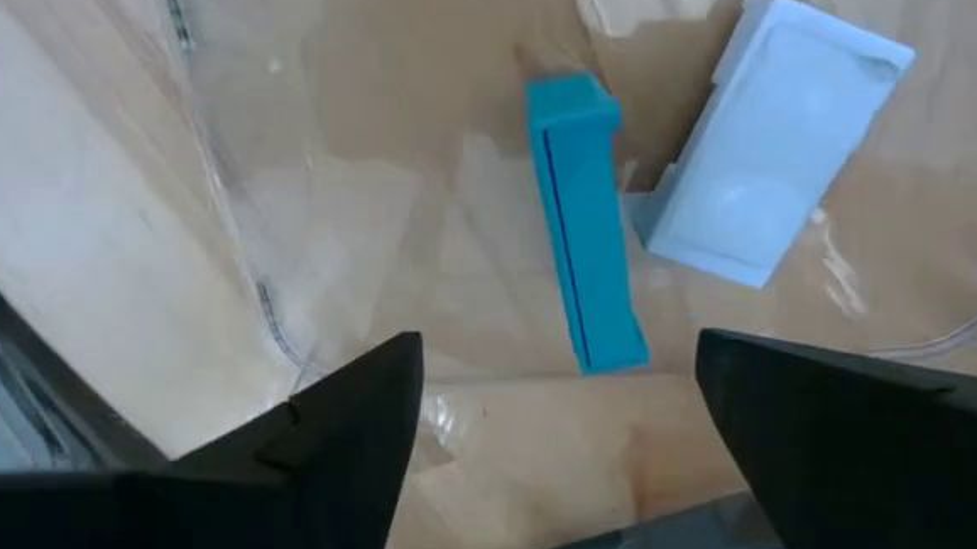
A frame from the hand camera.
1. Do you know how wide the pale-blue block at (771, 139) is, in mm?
34 mm
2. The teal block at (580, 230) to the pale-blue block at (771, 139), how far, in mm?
51 mm
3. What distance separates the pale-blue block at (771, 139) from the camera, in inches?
4.8 in
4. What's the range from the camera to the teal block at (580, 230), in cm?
11.1 cm
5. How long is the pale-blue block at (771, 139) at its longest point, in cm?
6.2 cm
